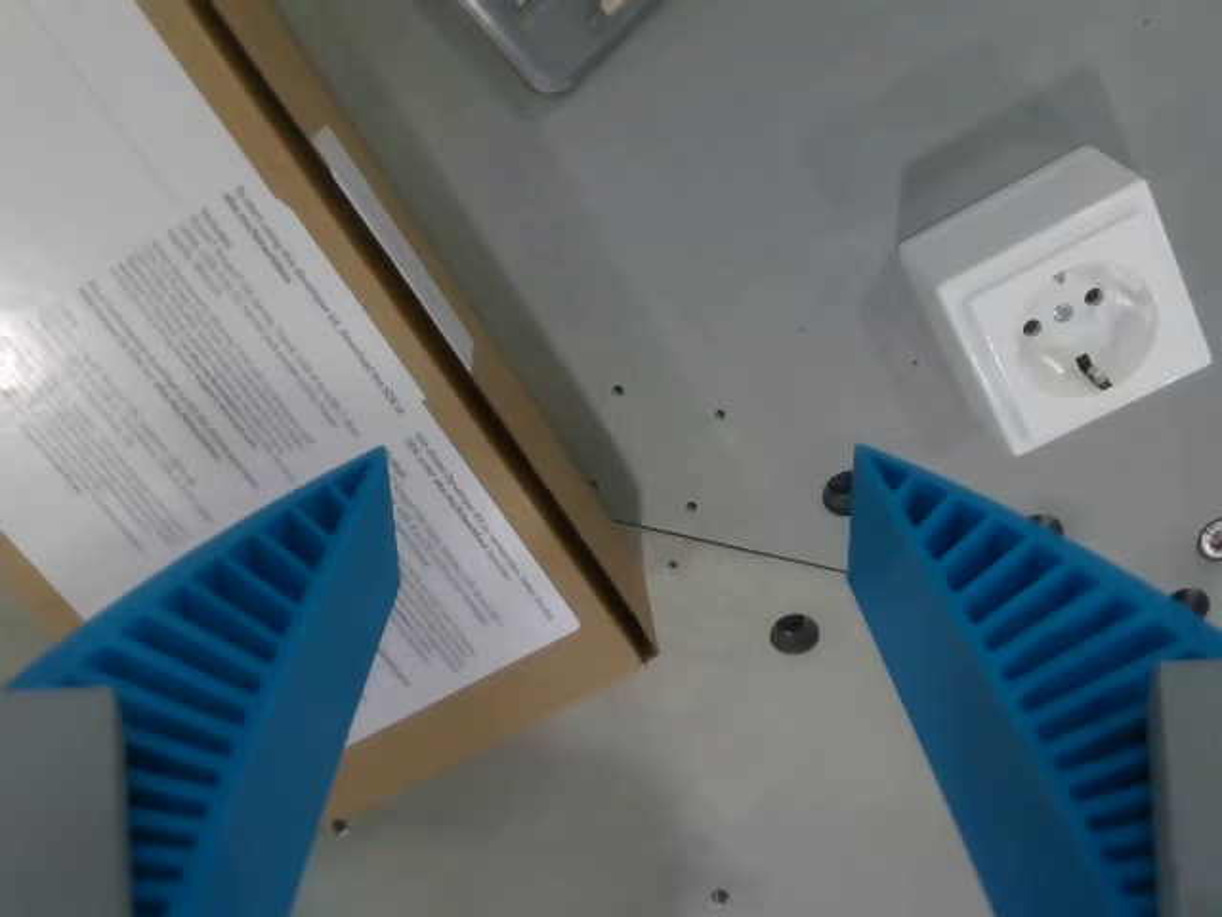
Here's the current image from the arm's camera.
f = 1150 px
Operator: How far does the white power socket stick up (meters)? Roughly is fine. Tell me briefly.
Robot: It's 0.05m tall.
